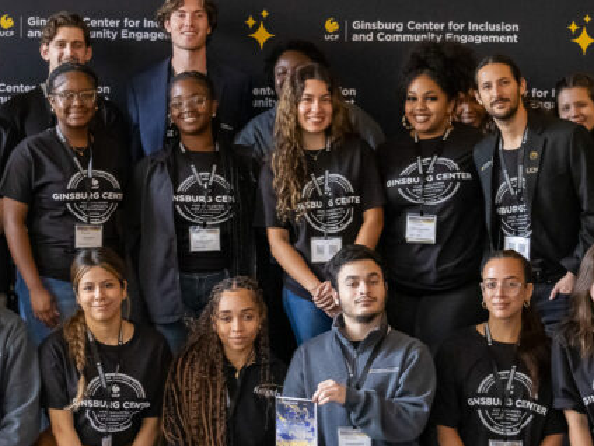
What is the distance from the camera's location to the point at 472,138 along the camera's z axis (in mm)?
4673

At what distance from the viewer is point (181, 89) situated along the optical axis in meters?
4.63

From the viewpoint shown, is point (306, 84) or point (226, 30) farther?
point (226, 30)

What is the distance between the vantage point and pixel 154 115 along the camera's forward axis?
5.23m

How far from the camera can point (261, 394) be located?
4.22 metres

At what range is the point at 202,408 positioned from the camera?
4181mm

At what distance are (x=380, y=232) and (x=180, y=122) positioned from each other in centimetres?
77

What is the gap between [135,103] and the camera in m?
5.33

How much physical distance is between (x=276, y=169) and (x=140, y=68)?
1161 mm

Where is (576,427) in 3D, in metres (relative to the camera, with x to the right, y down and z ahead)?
(0.83, 0.61, 4.05)

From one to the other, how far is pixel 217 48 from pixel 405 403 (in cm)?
204

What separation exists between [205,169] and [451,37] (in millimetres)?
1367

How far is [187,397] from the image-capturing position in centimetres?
420

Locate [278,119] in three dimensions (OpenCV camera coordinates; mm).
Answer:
(-62, -342, 4607)

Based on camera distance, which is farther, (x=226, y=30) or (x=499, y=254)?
(x=226, y=30)

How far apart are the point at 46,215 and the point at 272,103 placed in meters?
1.14

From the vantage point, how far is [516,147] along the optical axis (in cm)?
458

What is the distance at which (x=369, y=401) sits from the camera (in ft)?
13.3

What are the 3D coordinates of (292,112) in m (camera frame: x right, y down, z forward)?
(-0.02, -0.36, 4.59)

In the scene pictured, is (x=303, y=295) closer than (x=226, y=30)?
Yes

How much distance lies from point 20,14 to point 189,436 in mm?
2157
